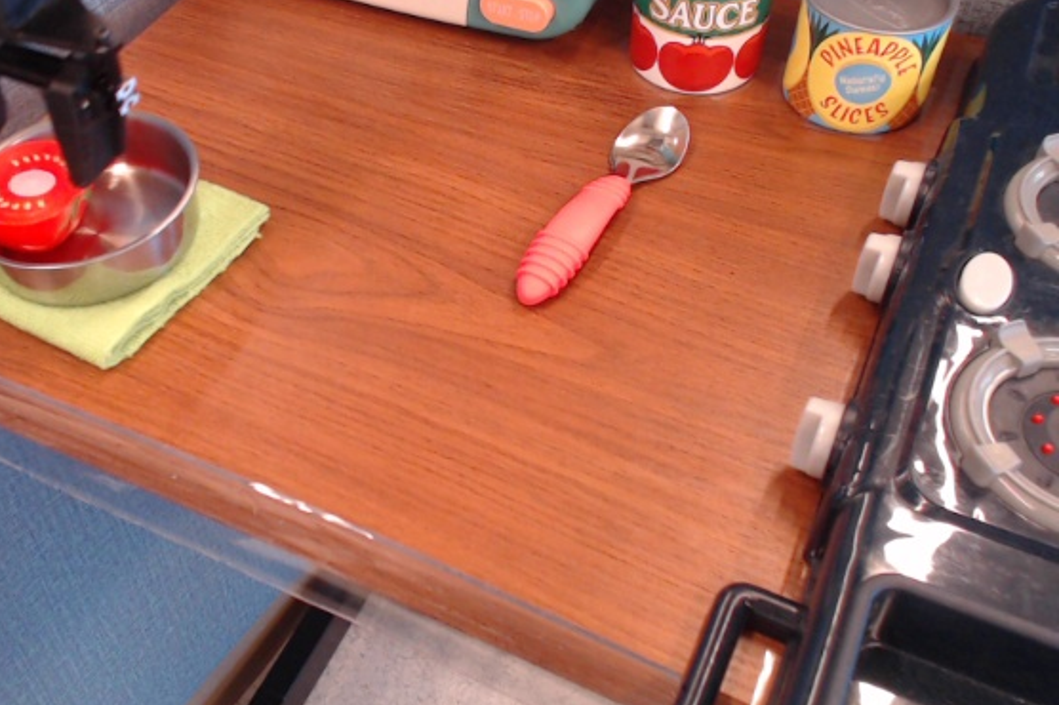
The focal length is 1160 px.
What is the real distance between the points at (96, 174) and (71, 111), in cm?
3.4
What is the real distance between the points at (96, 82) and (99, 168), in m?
0.044
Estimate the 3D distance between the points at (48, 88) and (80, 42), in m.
0.023
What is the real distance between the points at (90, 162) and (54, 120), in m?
0.021
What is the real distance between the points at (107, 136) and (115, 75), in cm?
4.1
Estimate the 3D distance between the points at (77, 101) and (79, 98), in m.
0.002
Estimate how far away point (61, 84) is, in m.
0.402
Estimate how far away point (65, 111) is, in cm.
40.8
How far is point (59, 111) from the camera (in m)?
0.409
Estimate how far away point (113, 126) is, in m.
0.441
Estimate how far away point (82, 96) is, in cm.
40.5
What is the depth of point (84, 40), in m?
0.395
